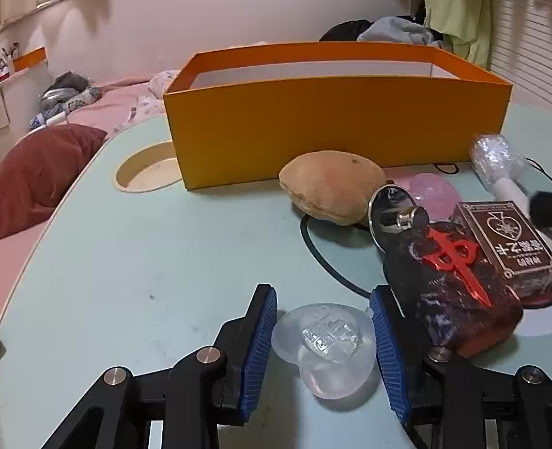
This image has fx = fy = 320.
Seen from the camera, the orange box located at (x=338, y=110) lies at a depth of 18.0 cm.
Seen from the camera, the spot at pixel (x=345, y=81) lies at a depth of 16.7 cm.
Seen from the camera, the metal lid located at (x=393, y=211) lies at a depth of 14.0 cm.
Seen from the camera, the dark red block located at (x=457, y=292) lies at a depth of 9.7 cm.
